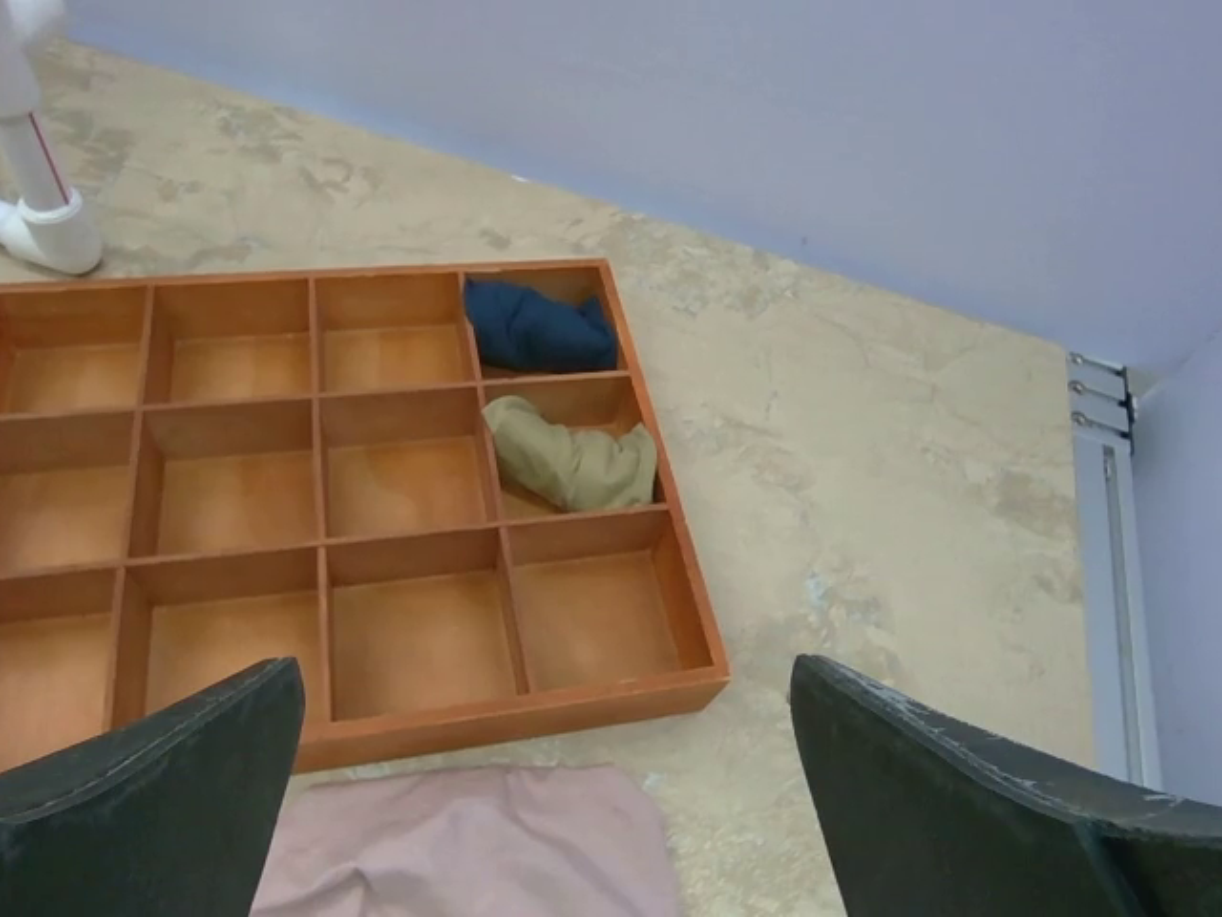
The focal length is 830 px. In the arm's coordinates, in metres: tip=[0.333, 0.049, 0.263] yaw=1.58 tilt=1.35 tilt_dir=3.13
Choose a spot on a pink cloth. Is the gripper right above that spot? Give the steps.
Pink cloth: pixel (493, 841)
Going straight down, the gripper lands at: (481, 882)
Error right in the image ≈ 0.004 m
Error up in the image ≈ 0.016 m
Image right, in the arm's axes = (cos(yaw), sin(yaw)) = (cos(1.58), sin(1.58)) = (-0.009, 1.000)
Image up, in the arm's axes = (-sin(yaw), cos(yaw)) = (-1.000, -0.009)
Move = error right × image right + error up × image up = 0.004 × (-0.009, 1.000) + 0.016 × (-1.000, -0.009) = (-0.016, 0.004) m
Target = tip + move = (0.333, 0.049) + (-0.016, 0.004) = (0.317, 0.053) m
Length of the move = √((-0.016)² + 0.004²) = 0.016 m
Lined up (within 0.02 m)? 0.016 < 0.02, so yes
